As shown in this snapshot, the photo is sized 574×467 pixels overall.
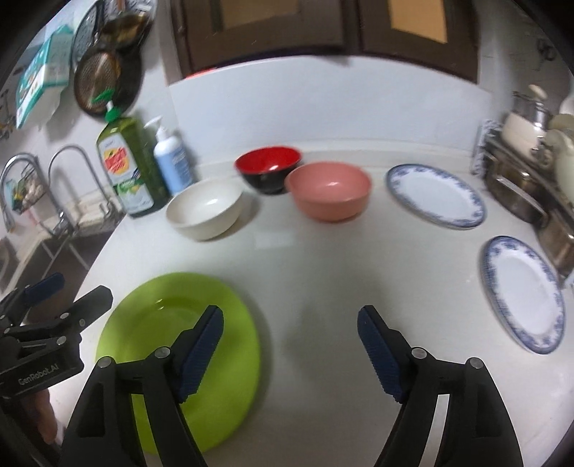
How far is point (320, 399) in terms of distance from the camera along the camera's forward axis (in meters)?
0.160

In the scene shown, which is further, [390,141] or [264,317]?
[390,141]

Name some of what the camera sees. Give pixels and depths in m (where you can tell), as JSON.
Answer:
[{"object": "pink bowl", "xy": [328, 189], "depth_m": 0.356}, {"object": "red-and-black bowl", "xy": [269, 165]}, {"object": "white bowl", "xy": [204, 208], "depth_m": 0.360}, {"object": "lime green plate", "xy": [150, 316], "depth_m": 0.226}]

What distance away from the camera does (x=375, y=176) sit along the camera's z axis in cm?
41.3

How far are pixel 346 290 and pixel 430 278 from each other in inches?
4.40

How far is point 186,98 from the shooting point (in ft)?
1.112

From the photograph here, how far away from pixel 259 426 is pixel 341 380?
0.278ft

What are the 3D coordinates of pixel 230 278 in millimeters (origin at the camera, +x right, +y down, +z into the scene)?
(-75, 39, 267)

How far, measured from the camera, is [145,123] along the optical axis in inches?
14.17

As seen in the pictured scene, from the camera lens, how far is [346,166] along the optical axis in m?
0.344

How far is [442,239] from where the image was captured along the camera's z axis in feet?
0.909

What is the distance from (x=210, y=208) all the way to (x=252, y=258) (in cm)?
14.1

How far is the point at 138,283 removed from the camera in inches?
10.76

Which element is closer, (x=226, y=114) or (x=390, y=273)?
(x=390, y=273)

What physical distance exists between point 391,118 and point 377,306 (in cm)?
38.4

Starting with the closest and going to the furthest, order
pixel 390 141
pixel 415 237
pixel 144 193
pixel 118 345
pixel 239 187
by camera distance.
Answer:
pixel 118 345 → pixel 415 237 → pixel 239 187 → pixel 144 193 → pixel 390 141

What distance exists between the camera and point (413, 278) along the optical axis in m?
0.238

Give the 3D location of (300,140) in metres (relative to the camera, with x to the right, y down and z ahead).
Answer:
(0.021, -0.220, 0.422)
